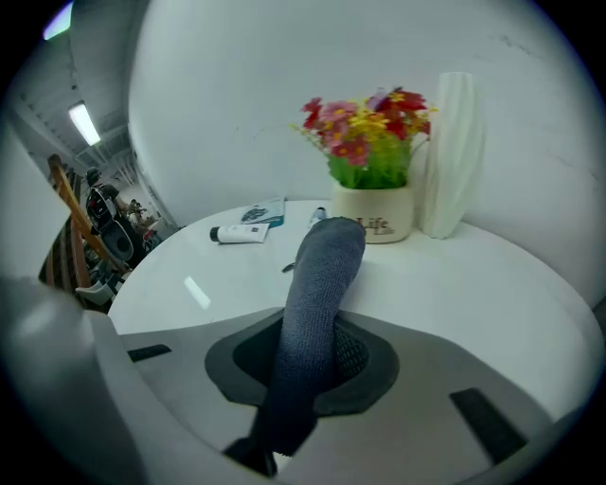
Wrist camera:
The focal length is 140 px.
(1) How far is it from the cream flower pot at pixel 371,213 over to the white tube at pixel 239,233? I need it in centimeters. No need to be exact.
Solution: 23
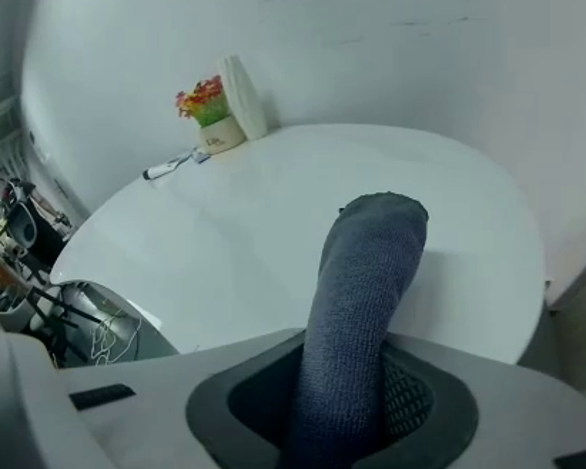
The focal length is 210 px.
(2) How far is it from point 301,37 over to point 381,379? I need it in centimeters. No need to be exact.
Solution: 58
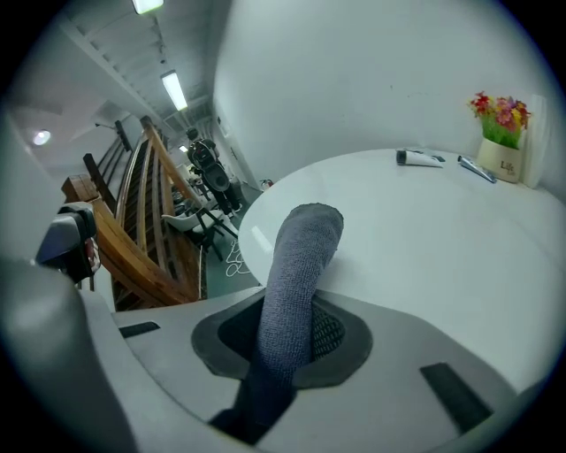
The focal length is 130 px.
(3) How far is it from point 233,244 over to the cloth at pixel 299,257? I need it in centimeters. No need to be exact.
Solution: 174
